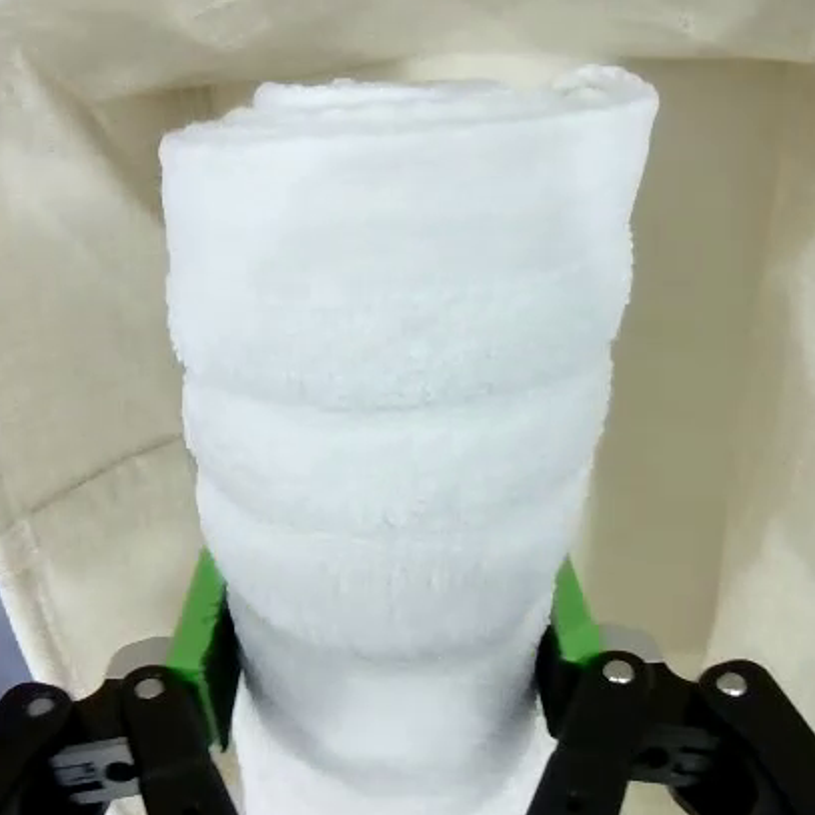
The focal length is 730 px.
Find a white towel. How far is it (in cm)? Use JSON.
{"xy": [403, 257], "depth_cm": 7.8}
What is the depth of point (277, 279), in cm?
8.1
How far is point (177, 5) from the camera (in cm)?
13.2
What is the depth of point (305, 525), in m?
0.096
